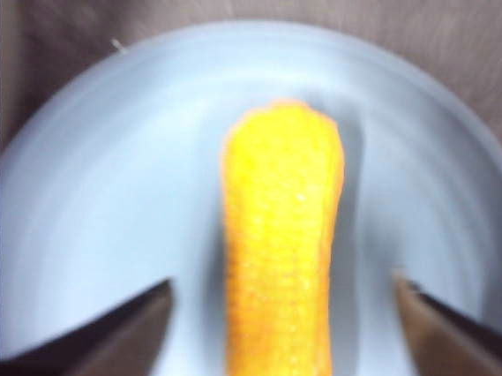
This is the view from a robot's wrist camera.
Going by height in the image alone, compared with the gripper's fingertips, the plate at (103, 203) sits higher.
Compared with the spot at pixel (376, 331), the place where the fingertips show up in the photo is higher.
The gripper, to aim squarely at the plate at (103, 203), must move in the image up.
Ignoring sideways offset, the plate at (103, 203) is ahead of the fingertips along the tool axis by 35 millimetres.
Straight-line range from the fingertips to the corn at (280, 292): 18 millimetres.
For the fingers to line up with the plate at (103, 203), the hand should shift 73 millimetres to the left.
